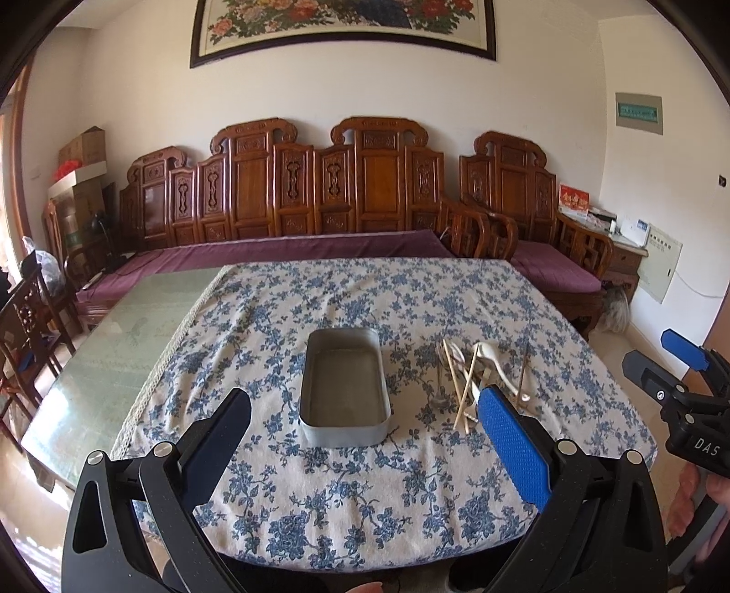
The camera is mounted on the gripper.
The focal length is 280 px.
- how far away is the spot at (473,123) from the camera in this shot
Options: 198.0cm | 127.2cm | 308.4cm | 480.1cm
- 127.2cm
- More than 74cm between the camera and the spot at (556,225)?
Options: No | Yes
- Yes
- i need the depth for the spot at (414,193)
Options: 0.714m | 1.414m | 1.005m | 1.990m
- 1.414m
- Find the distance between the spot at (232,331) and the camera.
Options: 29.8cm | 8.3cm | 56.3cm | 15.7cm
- 56.3cm
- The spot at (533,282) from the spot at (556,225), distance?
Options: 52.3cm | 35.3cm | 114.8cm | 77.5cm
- 77.5cm
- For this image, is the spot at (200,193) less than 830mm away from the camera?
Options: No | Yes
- No
